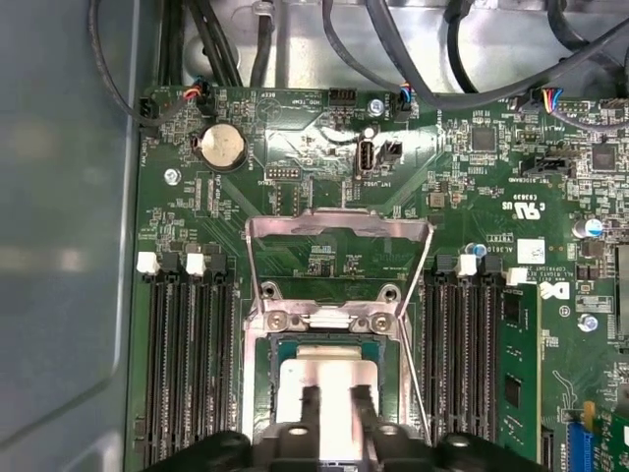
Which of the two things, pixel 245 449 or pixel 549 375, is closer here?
pixel 245 449

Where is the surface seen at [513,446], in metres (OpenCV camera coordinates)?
(0.083, 0.086, 0.160)

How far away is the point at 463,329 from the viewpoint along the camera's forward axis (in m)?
0.175

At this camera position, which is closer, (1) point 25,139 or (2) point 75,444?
(1) point 25,139

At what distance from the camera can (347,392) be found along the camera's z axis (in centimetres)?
15.6

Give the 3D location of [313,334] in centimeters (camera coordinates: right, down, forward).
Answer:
(0.0, 4.2, 17.3)

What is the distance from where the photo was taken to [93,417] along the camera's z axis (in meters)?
0.153

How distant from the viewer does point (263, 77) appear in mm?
200

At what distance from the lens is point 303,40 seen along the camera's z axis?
200 millimetres

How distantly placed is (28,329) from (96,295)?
0.037m

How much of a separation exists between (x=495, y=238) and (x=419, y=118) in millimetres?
67

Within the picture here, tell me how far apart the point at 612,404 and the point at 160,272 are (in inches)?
8.30

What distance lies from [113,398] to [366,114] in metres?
0.170

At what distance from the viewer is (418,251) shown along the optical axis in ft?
0.592

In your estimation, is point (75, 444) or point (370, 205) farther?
point (370, 205)

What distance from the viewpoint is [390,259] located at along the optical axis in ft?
0.593

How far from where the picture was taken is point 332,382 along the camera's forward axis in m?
0.161

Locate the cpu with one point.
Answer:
(329, 372)
